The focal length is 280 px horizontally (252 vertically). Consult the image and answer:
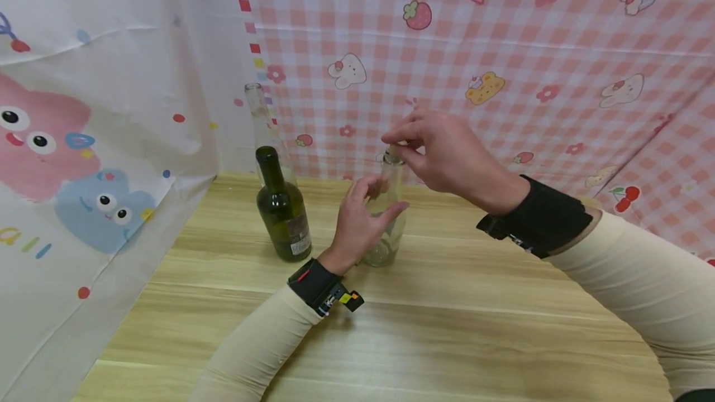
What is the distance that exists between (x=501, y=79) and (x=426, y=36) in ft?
0.556

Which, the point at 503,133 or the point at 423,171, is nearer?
the point at 423,171

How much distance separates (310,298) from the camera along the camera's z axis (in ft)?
1.274

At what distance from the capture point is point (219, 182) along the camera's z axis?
2.363 ft

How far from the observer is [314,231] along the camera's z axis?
2.084 feet

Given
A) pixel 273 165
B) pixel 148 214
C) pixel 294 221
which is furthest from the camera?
pixel 148 214

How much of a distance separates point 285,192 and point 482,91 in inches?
16.65

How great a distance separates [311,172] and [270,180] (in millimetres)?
339

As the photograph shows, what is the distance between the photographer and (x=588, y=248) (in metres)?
0.240

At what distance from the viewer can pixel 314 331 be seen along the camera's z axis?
49.0 cm

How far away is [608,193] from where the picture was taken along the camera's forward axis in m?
0.682

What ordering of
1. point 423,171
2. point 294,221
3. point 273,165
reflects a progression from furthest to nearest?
1. point 294,221
2. point 273,165
3. point 423,171

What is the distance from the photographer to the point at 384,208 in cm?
44.1

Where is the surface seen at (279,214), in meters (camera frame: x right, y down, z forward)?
(-0.132, 0.025, 0.456)

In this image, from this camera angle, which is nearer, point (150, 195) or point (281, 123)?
point (150, 195)

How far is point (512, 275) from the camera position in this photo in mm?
556

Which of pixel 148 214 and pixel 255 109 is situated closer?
pixel 255 109

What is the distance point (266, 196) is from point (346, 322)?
0.283m

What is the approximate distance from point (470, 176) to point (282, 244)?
36.6 centimetres

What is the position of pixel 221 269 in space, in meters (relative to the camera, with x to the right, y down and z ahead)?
(-0.278, 0.153, 0.560)

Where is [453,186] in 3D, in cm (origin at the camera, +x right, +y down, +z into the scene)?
(9.2, -1.6, 27.6)

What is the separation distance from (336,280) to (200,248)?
1.166 feet

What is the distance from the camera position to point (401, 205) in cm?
42.8
